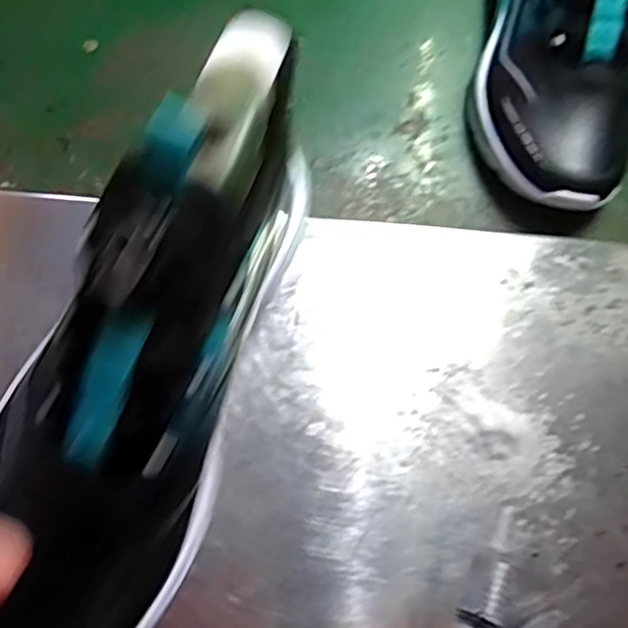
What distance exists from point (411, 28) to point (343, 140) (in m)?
0.12

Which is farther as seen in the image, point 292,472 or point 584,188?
point 584,188

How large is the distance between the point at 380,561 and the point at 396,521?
0.069 feet

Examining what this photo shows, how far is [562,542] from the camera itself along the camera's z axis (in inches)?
14.04

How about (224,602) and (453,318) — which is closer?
(224,602)

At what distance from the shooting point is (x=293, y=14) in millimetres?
474

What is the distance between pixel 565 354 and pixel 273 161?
21.7 centimetres

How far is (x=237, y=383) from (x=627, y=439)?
21.5 cm

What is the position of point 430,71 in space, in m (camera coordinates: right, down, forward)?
(0.082, -0.174, 0.461)

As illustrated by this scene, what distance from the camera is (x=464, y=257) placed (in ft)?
1.31

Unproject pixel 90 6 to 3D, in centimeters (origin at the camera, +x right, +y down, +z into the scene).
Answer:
(-16.1, -22.2, 44.5)

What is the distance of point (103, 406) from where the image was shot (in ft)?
0.72

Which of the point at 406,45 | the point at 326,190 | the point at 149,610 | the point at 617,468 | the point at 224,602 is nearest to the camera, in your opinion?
the point at 149,610

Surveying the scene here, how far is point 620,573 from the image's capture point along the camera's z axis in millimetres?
356

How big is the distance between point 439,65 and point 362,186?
115 mm

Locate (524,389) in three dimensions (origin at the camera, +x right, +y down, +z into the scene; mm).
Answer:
(114, 40, 372)

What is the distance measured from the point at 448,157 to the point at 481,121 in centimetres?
3.1

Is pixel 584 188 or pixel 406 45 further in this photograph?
pixel 406 45

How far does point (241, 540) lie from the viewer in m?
0.34

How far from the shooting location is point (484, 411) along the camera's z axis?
36.2 centimetres

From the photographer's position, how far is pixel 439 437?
0.36 meters

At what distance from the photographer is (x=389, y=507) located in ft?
1.15

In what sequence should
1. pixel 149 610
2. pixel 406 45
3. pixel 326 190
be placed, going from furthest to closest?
pixel 406 45, pixel 326 190, pixel 149 610
